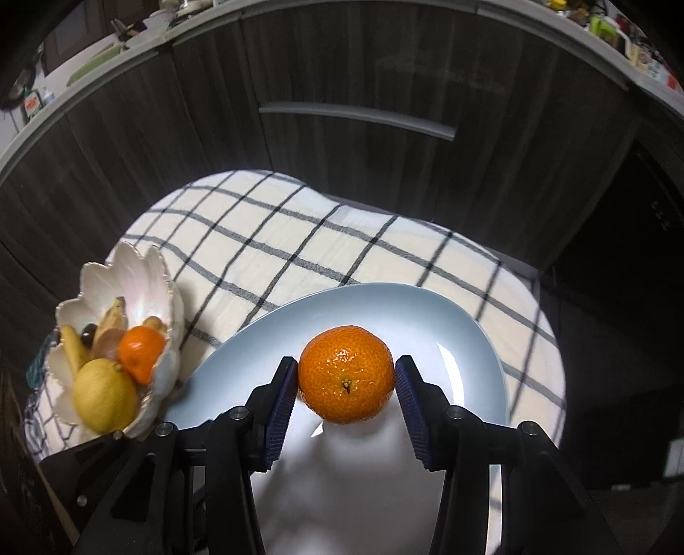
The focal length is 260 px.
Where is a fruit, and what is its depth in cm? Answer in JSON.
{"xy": [345, 365], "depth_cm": 10.6}
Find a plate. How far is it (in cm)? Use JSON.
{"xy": [345, 490], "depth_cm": 15.0}
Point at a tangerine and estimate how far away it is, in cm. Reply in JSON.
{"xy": [141, 346], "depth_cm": 14.1}
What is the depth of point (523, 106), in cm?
35.6
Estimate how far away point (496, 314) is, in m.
0.21
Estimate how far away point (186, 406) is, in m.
0.17
